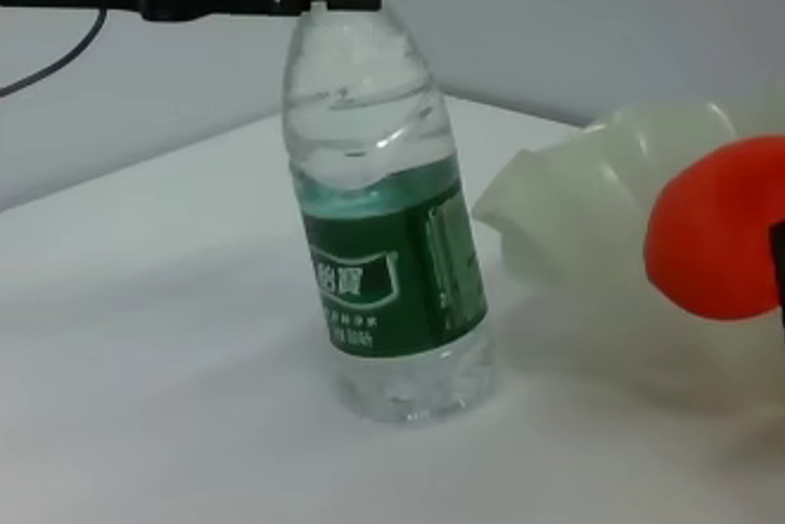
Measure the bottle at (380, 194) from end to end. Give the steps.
Real span ≈ 15.2 cm
Opposite edges: (342, 12), (427, 418)
Span in the image = sqrt((427 - 342)^2 + (418 - 12)^2) = 415 px
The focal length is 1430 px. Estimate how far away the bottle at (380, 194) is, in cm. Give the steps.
Depth = focal length * real span / span in the image = 1430 * 15.2 / 415 = 52.4 cm
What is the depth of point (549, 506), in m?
0.453
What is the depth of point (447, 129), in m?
0.505
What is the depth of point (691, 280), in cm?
49.9
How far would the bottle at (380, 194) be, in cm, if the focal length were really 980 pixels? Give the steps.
Depth = focal length * real span / span in the image = 980 * 15.2 / 415 = 35.9 cm
